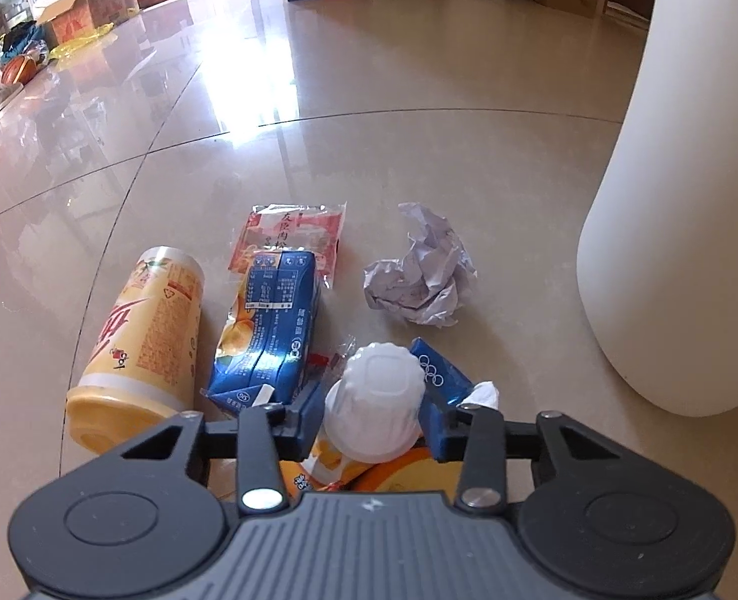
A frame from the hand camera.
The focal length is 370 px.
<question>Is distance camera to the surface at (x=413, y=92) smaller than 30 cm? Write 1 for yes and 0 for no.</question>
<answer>0</answer>
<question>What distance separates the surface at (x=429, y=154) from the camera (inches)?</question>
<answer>14.5 in</answer>
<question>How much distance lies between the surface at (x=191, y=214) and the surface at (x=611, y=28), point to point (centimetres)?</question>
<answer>140.0 cm</answer>
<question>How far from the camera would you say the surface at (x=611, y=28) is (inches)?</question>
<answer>32.6 in</answer>
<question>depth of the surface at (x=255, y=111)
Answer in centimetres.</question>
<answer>43.5 cm</answer>
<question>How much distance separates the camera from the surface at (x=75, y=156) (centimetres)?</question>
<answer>43.2 cm</answer>
